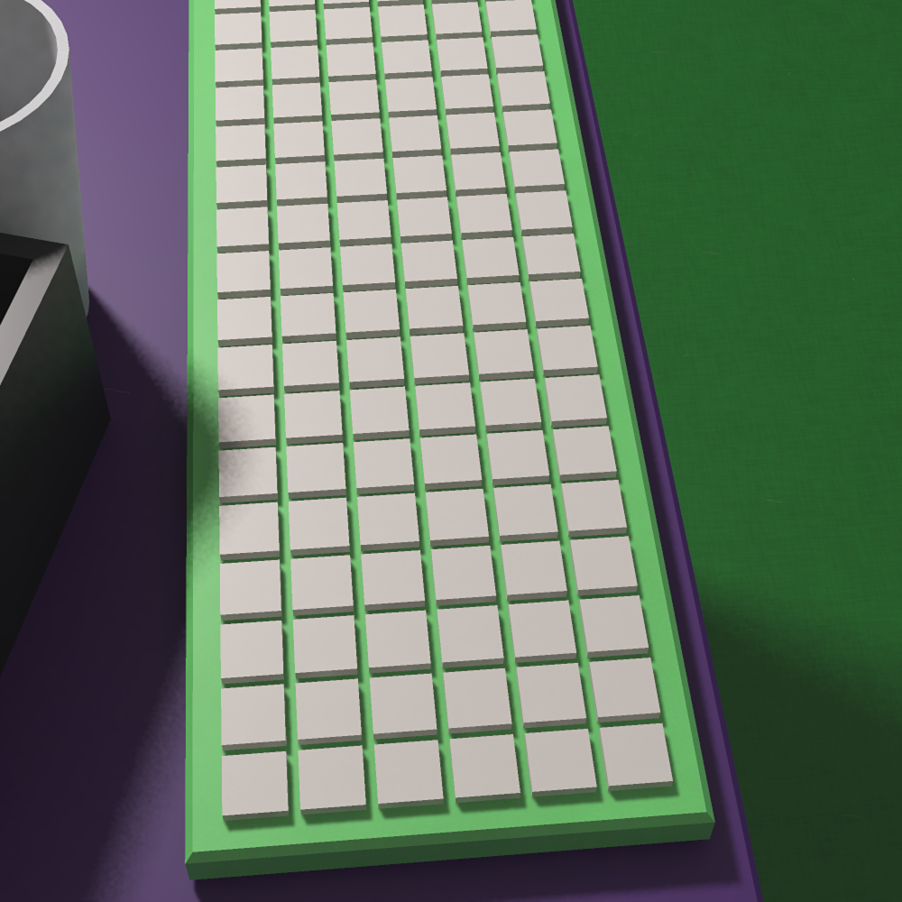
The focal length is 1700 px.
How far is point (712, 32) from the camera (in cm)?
187.6
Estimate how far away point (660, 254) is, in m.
1.67
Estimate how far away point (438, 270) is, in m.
0.52
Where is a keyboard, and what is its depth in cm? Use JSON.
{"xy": [412, 456], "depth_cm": 48.3}
